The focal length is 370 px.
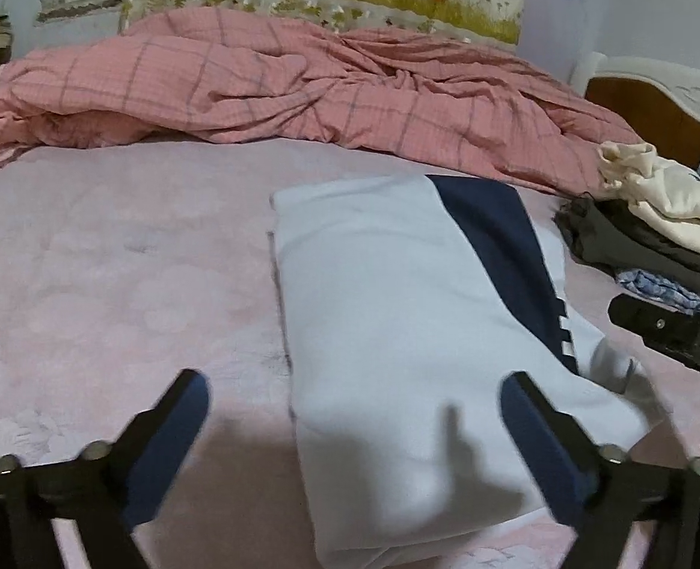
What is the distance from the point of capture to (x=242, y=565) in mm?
128

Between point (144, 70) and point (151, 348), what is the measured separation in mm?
477

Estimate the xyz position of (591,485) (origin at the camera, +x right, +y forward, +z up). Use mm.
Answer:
(50, 56, -42)

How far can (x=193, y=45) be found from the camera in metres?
0.502

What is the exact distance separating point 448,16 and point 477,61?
43.9 centimetres

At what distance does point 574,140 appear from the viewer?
0.743m

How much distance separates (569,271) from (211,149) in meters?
0.553

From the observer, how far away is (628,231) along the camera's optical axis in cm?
40.8

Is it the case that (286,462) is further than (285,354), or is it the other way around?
(285,354)

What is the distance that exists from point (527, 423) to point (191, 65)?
25.17 inches

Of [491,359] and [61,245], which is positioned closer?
[491,359]

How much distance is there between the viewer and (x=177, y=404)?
0.084 meters

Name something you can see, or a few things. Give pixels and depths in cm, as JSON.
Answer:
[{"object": "crumpled pink checked duvet", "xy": [263, 96], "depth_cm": 58.2}, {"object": "pink bed sheet", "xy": [53, 289], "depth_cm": 23.5}]

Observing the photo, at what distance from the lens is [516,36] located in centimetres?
100.9

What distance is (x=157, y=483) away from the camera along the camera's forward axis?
6.9 cm

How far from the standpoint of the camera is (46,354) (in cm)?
18.5

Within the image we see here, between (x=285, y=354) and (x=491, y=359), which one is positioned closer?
(x=491, y=359)

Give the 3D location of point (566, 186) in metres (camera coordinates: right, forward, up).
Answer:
(0.439, 0.640, 0.193)
